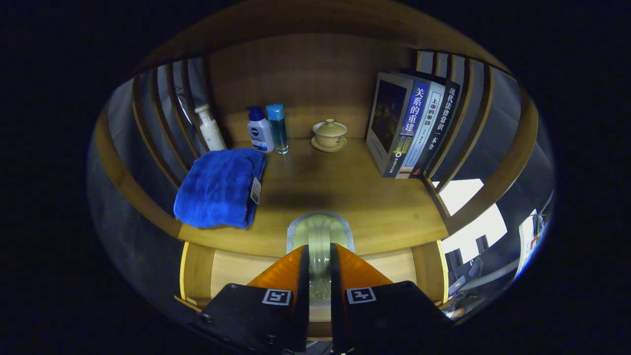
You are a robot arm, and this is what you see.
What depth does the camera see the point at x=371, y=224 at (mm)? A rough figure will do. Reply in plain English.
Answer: Looking through the camera, the point at x=371, y=224 is about 270 mm away.
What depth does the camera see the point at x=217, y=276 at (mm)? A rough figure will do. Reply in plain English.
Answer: Looking through the camera, the point at x=217, y=276 is about 278 mm away.
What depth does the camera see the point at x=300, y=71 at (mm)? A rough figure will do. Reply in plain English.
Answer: Looking through the camera, the point at x=300, y=71 is about 305 mm away.
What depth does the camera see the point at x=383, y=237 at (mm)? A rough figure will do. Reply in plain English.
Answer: Looking through the camera, the point at x=383, y=237 is about 250 mm away.
